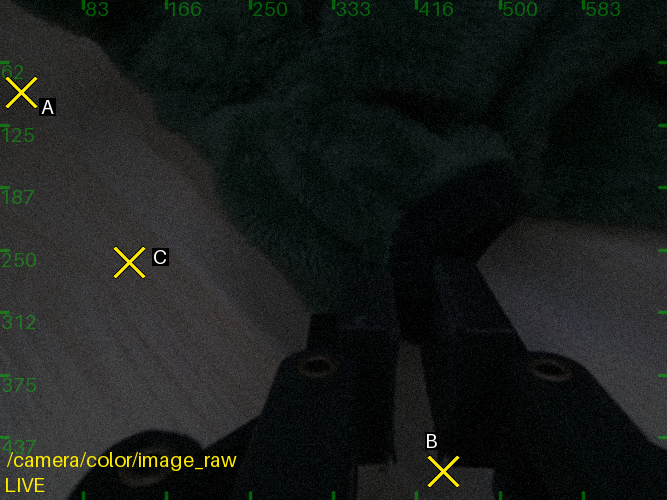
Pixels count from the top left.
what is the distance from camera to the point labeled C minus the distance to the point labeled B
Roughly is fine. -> 4 centimetres
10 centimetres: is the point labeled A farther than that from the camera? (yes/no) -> Yes
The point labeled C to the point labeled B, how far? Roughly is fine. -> 11 centimetres
